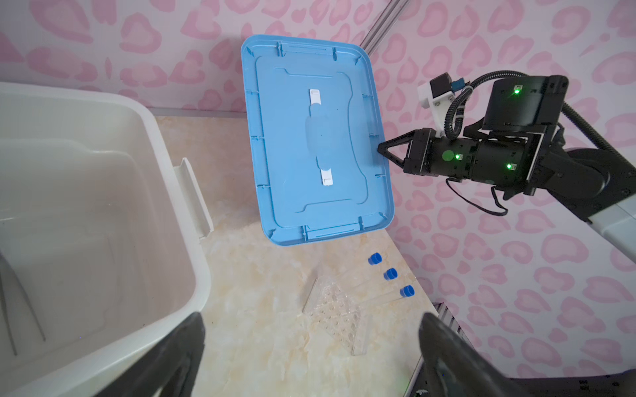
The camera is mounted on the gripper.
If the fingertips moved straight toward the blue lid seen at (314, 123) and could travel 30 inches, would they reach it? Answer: Yes
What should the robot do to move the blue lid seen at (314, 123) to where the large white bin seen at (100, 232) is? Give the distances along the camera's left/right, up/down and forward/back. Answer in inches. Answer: Left by 11.8 inches, then down by 6.6 inches, then back by 3.3 inches
